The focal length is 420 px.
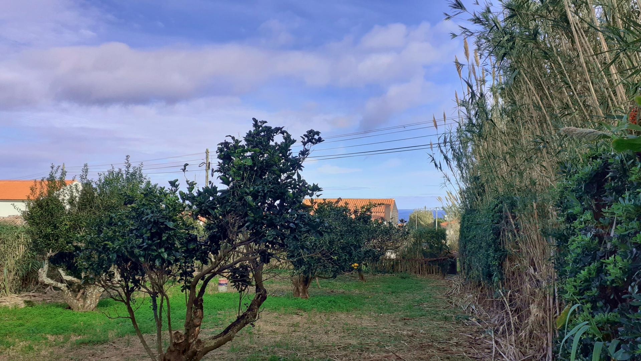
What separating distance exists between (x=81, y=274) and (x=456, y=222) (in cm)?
1518

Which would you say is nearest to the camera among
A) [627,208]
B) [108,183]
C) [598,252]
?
[627,208]

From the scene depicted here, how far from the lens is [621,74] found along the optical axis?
3.29 metres

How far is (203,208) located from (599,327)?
140 inches

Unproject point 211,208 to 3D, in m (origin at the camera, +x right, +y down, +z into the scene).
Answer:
(-1.14, 0.29, 4.44)

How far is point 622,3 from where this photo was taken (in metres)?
3.34

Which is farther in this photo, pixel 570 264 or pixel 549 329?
pixel 549 329

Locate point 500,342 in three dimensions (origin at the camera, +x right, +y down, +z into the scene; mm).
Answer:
(2531, 2273, 5922)

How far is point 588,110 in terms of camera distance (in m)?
3.77

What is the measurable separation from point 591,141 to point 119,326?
8.25 m

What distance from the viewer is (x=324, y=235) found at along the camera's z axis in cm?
1117

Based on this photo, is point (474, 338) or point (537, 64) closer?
point (537, 64)

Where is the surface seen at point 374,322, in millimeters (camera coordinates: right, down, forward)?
(1079, 2860, 8500)

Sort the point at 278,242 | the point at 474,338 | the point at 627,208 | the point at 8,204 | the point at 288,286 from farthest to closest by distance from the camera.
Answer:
the point at 8,204
the point at 288,286
the point at 474,338
the point at 278,242
the point at 627,208

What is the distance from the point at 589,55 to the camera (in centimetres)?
324

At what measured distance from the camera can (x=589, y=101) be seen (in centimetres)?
346

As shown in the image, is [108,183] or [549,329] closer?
[549,329]

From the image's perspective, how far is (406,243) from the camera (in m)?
18.6

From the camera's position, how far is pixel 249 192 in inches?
168

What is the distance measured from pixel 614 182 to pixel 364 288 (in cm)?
1166

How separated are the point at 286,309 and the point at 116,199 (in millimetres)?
4705

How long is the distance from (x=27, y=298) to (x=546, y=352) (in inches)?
460

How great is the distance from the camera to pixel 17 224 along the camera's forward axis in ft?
44.2
